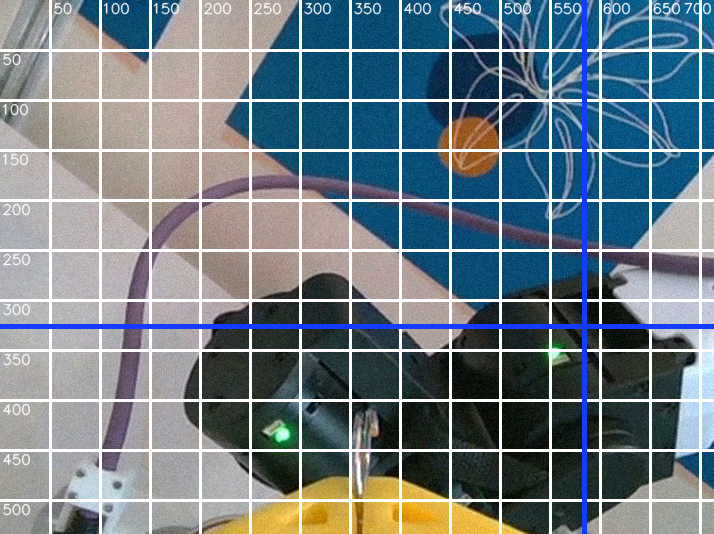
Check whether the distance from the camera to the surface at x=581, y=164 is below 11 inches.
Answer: No
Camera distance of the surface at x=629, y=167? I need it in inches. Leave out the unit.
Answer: 26.1
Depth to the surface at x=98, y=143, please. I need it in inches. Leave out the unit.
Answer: 30.7
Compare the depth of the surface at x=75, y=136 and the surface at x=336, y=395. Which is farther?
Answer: surface at x=75, y=136
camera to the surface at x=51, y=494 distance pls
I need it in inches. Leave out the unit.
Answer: 15.6
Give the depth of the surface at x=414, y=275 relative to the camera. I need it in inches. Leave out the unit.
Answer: 28.9
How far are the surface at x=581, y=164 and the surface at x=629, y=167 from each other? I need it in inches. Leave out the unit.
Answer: 1.8
